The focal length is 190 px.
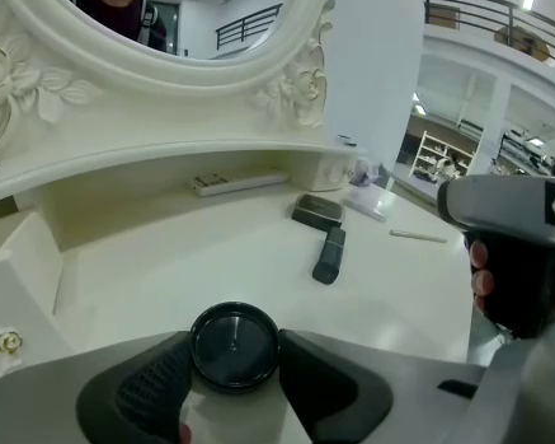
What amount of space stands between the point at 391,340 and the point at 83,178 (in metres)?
0.354

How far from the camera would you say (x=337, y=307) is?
0.480 feet

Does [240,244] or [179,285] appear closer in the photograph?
[179,285]

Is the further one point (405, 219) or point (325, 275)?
point (405, 219)

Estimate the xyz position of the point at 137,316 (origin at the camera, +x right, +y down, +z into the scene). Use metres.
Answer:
(-0.091, 0.063, 0.097)

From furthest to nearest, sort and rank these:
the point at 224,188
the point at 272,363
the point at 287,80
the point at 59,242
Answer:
1. the point at 287,80
2. the point at 224,188
3. the point at 59,242
4. the point at 272,363

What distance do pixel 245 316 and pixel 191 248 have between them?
0.101m

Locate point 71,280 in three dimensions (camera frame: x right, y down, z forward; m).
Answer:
(-0.165, 0.045, 0.096)

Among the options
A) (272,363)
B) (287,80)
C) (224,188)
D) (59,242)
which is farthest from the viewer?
(287,80)

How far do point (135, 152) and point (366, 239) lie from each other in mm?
277

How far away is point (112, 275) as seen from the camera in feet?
0.381

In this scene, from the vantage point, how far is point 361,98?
598 millimetres

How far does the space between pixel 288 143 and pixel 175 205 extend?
171 mm

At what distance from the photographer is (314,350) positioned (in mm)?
69

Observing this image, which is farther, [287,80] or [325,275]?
[287,80]

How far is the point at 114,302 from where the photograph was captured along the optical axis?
0.098 m

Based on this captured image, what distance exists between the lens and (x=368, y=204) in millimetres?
379

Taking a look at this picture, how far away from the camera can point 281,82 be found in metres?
0.333

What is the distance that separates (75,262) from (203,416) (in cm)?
16.7

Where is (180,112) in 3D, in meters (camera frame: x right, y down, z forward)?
(-0.129, -0.159, 0.233)

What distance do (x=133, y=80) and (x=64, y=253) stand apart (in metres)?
0.210

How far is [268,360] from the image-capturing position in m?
0.086

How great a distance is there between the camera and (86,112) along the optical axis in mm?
142
